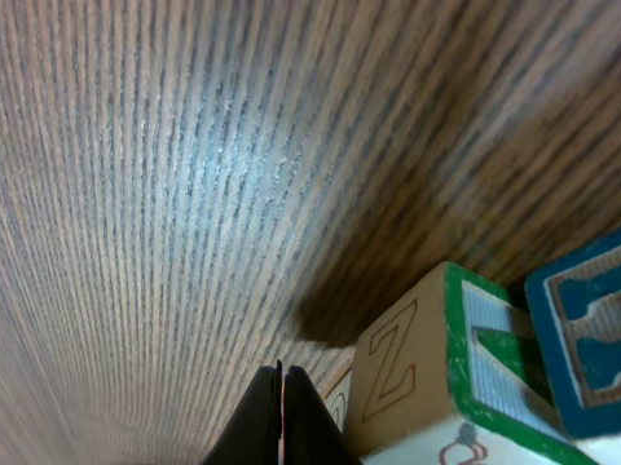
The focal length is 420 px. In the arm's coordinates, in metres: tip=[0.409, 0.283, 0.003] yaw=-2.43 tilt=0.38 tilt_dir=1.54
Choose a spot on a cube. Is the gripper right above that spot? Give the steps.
Cube: pixel (615, 295)
Spot straight below the gripper: (293, 344)
Gap right in the image ≈ 0.047 m
Gap up in the image ≈ 0.044 m
Image right, in the arm's axes = (cos(yaw), sin(yaw)) = (cos(-2.43), sin(-2.43)) = (-0.757, -0.653)
Image up, in the arm's axes = (-sin(yaw), cos(yaw)) = (0.653, -0.757)
Move = gap right × image right + gap up × image up = 0.047 × (-0.757, -0.653) + 0.044 × (0.653, -0.757) = (-0.007, -0.064) m
New position = tip + move = (0.409, 0.283) + (-0.007, -0.064) = (0.402, 0.219) m
Distance to move = √((-0.007)² + (-0.064)²) = 0.064 m
Lined up (within 0.02 m)? 0.064 ≥ 0.02, so no
